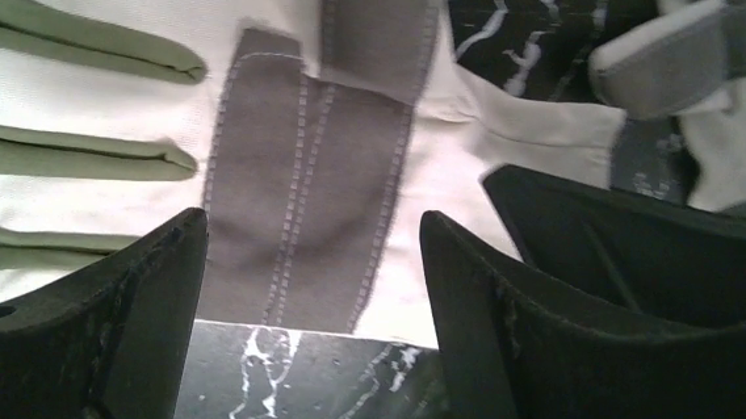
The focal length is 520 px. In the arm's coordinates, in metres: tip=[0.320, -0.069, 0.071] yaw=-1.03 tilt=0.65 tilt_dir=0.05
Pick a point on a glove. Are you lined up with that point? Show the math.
Glove: pixel (313, 113)
Where the gripper would land if lowered straight down: (267, 164)
Gap right in the picture ~ 0.018 m
Gap up in the picture ~ 0.020 m
Picture right, in the arm's axes = (cos(yaw), sin(yaw)) = (cos(-1.03), sin(-1.03)) = (0.515, -0.857)
Picture up, in the arm's axes = (-sin(yaw), cos(yaw)) = (0.857, 0.515)
Move = gap right * picture right + gap up * picture up = 0.018 * (0.515, -0.857) + 0.020 * (0.857, 0.515) = (0.026, -0.005) m
Goal = tip + move = (0.320, -0.069) + (0.026, -0.005) = (0.346, -0.074) m
Distance to move = sqrt(0.026**2 + (-0.005)**2) = 0.026 m
Lined up (within 0.02 m)? 0.026 >= 0.02, so no
